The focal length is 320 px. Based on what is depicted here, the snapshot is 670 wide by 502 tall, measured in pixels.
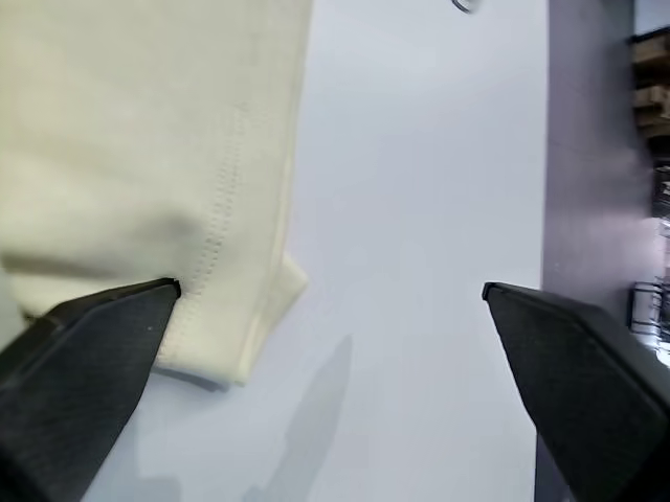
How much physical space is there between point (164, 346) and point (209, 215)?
43 mm

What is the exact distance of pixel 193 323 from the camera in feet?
0.341

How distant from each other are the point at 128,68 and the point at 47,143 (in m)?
0.030

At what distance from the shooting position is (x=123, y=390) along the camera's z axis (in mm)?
73

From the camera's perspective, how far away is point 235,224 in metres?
0.108

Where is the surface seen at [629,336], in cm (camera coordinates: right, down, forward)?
(5.3, 1.2, 5.7)

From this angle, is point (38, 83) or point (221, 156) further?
point (221, 156)

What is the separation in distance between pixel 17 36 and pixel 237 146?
0.058m

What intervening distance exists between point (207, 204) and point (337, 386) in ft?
0.345

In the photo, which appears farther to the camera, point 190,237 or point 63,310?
point 190,237

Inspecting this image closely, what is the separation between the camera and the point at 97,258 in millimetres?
85

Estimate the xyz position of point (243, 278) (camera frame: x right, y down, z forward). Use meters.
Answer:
(-0.033, 0.003, 0.112)

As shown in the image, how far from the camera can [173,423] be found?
0.105 meters

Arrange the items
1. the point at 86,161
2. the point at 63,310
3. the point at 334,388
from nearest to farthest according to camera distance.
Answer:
1. the point at 63,310
2. the point at 86,161
3. the point at 334,388

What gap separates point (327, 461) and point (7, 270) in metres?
0.144

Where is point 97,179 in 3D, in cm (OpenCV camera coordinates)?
(-6.6, -2.5, 8.7)

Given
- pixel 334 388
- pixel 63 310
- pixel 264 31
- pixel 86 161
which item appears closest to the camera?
pixel 63 310

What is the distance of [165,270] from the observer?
10.0 centimetres

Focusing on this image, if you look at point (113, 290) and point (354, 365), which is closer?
point (113, 290)

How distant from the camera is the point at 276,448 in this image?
135 mm

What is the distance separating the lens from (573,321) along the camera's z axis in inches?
2.45

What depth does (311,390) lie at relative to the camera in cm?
14.6

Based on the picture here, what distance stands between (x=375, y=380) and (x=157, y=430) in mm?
109
